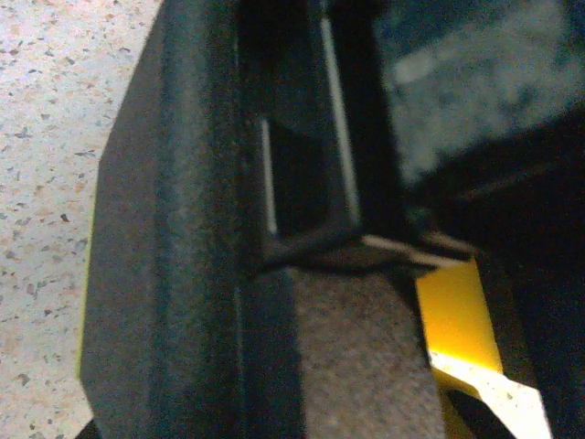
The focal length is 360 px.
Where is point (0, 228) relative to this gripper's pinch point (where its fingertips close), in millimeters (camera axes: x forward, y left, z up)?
(29, 102, 31)

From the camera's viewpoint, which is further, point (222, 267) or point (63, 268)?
point (63, 268)

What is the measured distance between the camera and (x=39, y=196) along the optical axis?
0.418 feet

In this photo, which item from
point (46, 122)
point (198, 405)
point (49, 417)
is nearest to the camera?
point (198, 405)

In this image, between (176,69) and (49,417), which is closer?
(176,69)

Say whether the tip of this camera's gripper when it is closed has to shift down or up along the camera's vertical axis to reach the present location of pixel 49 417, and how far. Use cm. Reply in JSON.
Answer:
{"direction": "down", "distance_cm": 2.7}

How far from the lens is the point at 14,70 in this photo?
140 mm

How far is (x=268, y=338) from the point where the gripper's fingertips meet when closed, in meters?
0.065

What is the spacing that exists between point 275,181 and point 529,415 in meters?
0.159

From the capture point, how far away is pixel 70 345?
115 millimetres

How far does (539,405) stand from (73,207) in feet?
0.633

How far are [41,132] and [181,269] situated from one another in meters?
0.136

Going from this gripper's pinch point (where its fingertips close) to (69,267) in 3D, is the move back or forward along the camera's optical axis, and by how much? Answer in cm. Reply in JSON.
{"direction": "forward", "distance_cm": 2.9}

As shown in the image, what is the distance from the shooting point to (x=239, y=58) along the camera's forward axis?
0.144 feet

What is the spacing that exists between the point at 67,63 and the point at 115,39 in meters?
0.023

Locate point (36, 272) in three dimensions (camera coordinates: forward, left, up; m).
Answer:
(0.120, 0.087, -0.018)

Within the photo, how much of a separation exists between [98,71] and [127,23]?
2.9cm

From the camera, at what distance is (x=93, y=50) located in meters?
0.150

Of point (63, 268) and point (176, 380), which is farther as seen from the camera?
point (63, 268)

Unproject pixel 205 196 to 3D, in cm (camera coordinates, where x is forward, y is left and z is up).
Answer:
(3.8, 0.9, 0.2)

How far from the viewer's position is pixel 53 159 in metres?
0.132

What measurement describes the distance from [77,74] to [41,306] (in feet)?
0.305

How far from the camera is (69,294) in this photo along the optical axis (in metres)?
0.120

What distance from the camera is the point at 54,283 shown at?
120 mm

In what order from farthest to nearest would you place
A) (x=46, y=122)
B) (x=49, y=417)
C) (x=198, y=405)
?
(x=46, y=122) > (x=49, y=417) > (x=198, y=405)

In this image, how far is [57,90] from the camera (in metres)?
0.141

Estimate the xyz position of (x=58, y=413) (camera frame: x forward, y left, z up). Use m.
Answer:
(0.109, 0.073, -0.060)
